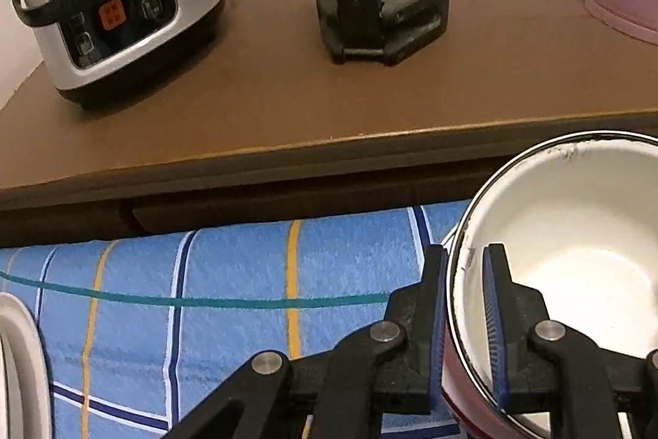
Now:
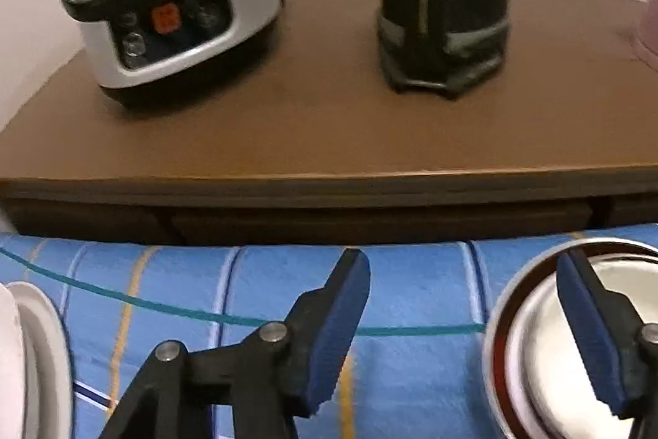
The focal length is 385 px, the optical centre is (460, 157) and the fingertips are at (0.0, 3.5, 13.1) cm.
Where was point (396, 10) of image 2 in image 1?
out of view
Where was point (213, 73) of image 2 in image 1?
[161, 63]
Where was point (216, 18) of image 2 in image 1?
[160, 9]
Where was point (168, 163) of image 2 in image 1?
[121, 154]
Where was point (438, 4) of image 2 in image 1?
out of view
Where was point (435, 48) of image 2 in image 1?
[371, 15]
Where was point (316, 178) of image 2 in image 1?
[258, 151]
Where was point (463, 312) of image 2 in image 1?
[412, 278]
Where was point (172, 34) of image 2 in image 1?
[119, 29]
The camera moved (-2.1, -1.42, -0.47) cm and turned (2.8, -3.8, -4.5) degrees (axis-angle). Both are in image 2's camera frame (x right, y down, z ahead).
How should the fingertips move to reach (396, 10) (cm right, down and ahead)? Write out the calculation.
Same point in image 1: out of view, so can't triangulate
Depth by eye ~ 26.0 cm
Right of the camera ~ -4.6 cm
Down from the camera ~ -10.5 cm
From the fingertips = (right, down, depth) - fingertips = (-4.6, -10.5, 26.0) - (0.0, 3.5, 13.1) = (-4.6, -14.0, 12.9) cm
Between the fingers? no
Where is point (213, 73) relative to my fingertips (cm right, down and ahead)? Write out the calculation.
Same point in image 1: (161, 63)
Lens distortion: too large to triangulate
Depth by eye ~ 26.7 cm
Right of the camera ~ -20.6 cm
Down from the camera ~ -7.0 cm
From the fingertips = (right, down, depth) - fingertips = (-20.6, -7.0, 26.7) - (0.0, 3.5, 13.1) = (-20.6, -10.5, 13.6) cm
Between the fingers? no
